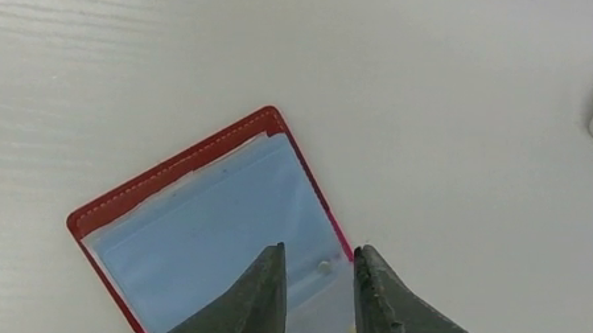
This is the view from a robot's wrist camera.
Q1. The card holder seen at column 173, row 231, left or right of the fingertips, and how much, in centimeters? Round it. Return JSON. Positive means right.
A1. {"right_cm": -6}

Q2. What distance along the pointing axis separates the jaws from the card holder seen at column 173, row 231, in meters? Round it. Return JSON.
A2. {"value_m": 0.06}

